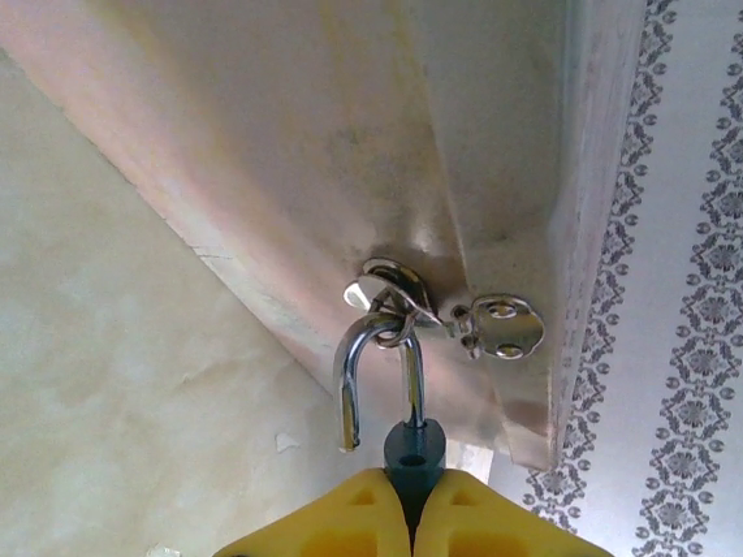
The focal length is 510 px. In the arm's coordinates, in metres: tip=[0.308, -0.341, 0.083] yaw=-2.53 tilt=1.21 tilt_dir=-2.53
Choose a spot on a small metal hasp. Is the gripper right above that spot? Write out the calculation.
Small metal hasp: at (501, 327)
Where the gripper would land: (140, 422)
Error right in the image ≈ 0.016 m
Error up in the image ≈ 0.030 m
Image right, in the arm's axes = (cos(yaw), sin(yaw)) = (cos(-2.53), sin(-2.53)) = (-0.819, -0.574)
Image up, in the arm's axes = (-sin(yaw), cos(yaw)) = (0.574, -0.819)
Move = error right × image right + error up × image up = 0.016 × (-0.819, -0.574) + 0.030 × (0.574, -0.819) = (0.004, -0.034) m
New position = tip + move = (0.308, -0.341) + (0.004, -0.034) = (0.312, -0.375) m
Length of the move = √(0.004² + (-0.034)²) = 0.034 m
Lined up (within 0.02 m)? 0.034 ≥ 0.02, so no
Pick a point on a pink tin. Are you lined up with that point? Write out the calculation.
Pink tin: at (327, 145)
Where the gripper would land: (140, 422)
Error right in the image ≈ -0.001 m
Error up in the image ≈ 0.062 m
Image right, in the arm's axes = (cos(yaw), sin(yaw)) = (cos(-2.53), sin(-2.53)) = (-0.819, -0.574)
Image up, in the arm's axes = (-sin(yaw), cos(yaw)) = (0.574, -0.819)
Move = error right × image right + error up × image up = -0.001 × (-0.819, -0.574) + 0.062 × (0.574, -0.819) = (0.036, -0.050) m
New position = tip + move = (0.308, -0.341) + (0.036, -0.050) = (0.344, -0.391) m
Length of the move = √(0.036² + (-0.050)²) = 0.062 m
Lined up (within 0.02 m)? 0.062 ≥ 0.02, so no
